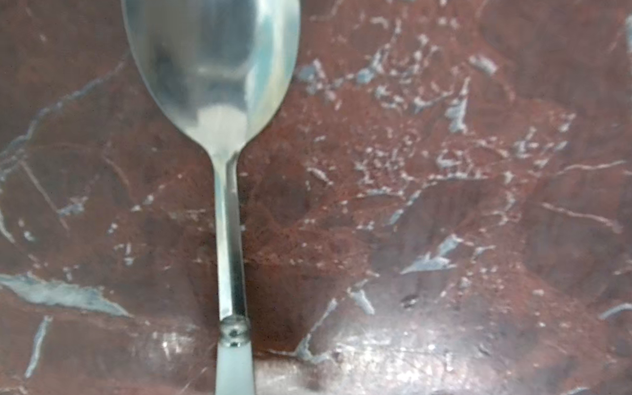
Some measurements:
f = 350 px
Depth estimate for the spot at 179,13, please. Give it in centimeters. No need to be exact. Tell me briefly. The spot at 179,13 is at a depth of 8 centimeters.
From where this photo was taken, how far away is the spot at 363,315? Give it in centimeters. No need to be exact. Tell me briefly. The camera is separated from the spot at 363,315 by 10 centimeters.
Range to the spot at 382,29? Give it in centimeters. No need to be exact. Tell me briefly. Along the camera's viewing axis, the spot at 382,29 is 9 centimeters out.
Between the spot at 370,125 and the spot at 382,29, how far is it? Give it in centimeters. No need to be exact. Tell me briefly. From the spot at 382,29 to the spot at 370,125 it is 2 centimeters.
